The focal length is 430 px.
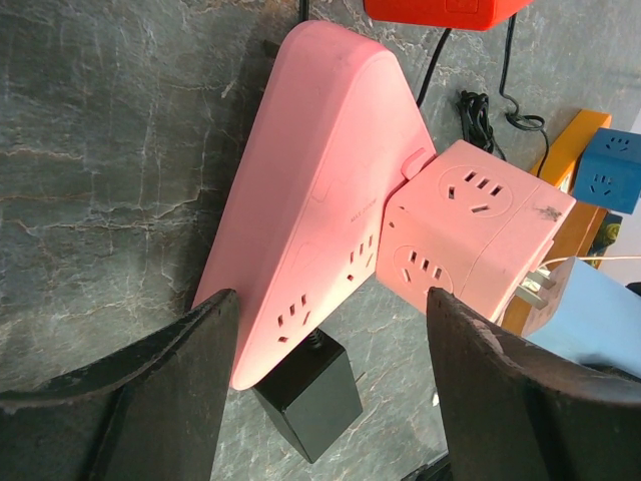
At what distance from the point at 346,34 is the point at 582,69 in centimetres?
41.8

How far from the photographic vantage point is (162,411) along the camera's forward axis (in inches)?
3.29

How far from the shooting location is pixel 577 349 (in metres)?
0.165

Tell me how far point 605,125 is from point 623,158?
8.3cm

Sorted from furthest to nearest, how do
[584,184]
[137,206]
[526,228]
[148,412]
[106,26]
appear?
[584,184]
[526,228]
[137,206]
[106,26]
[148,412]

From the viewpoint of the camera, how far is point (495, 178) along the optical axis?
0.588ft

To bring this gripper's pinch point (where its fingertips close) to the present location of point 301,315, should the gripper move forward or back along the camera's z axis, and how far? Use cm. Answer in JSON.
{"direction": "forward", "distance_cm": 2.7}

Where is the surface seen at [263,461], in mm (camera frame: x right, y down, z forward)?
(-34, 134, 262)

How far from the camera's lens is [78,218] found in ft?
0.431

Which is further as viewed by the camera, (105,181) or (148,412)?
(105,181)

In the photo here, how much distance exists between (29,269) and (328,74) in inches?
4.03

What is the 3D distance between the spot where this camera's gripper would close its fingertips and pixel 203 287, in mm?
48

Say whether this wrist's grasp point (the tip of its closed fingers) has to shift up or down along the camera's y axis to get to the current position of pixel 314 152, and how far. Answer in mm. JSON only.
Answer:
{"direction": "up", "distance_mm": 45}

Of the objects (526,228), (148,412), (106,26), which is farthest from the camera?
(526,228)

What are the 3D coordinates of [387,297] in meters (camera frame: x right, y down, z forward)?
(0.046, 0.039, 0.300)

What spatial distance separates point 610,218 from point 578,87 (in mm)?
247

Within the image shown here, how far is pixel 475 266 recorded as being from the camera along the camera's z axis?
0.157 metres

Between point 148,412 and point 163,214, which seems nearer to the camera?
point 148,412

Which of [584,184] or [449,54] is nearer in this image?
[449,54]

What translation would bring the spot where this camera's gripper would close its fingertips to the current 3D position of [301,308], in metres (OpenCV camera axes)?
(-0.011, 0.008, 0.023)

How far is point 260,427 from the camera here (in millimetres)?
246

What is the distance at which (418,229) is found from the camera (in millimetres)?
171

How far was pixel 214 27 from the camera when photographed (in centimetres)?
13.9

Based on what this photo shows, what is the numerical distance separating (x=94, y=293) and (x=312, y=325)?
8.6 cm

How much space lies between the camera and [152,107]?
13.5cm

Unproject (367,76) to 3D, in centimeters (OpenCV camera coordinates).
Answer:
(1.3, -4.7, 12.4)
